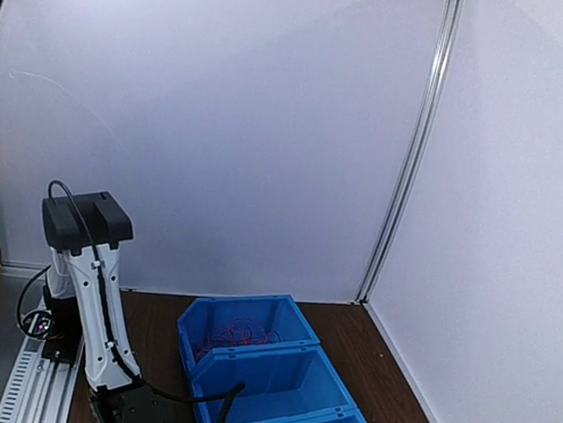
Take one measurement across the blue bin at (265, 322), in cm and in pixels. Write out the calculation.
Actual size ≈ 24.4 cm
Edge pixels: (179, 340), (299, 311)
Size in the image = √((299 - 179)² + (340 - 311)²) = 123 px
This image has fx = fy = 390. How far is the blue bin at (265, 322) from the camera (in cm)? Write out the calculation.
Distance = focal length × actual size / size in the image = 390 × 24.4 / 123 = 77.4 cm
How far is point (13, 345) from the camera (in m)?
0.664
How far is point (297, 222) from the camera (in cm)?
94.7
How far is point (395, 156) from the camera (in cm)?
89.1
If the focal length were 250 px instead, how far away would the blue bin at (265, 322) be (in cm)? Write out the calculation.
Distance = focal length × actual size / size in the image = 250 × 24.4 / 123 = 49.6 cm
